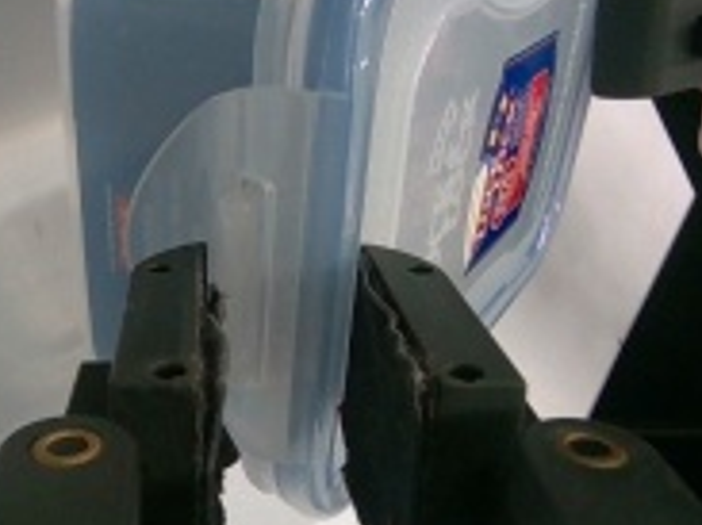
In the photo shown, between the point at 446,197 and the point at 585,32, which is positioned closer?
the point at 446,197

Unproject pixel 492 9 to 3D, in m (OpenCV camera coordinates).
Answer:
(0.022, -0.042, 0.144)

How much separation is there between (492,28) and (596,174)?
280 mm

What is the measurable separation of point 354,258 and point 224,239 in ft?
0.06

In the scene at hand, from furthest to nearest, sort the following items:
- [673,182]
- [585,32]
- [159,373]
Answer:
[673,182], [585,32], [159,373]

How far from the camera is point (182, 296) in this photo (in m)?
0.09

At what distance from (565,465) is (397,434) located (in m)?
0.02

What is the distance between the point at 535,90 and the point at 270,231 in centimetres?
9.8

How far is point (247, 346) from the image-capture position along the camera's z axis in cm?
10.2

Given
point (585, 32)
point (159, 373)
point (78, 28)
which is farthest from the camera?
point (585, 32)

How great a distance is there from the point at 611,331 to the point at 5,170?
0.27 m

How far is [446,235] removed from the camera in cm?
15.9

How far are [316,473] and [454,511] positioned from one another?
2.9 centimetres

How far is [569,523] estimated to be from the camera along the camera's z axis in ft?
0.21

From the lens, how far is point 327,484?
0.351ft

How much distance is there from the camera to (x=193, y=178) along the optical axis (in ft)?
0.36

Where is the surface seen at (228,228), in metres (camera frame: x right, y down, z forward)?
(-0.016, -0.004, 0.104)

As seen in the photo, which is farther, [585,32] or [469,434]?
[585,32]

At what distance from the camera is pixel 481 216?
17.4cm

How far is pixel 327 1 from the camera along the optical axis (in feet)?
0.30

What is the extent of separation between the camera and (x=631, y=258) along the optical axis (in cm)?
40.9

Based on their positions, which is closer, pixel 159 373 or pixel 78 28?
pixel 159 373

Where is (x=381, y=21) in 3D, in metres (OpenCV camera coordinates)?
(0.003, -0.027, 0.096)
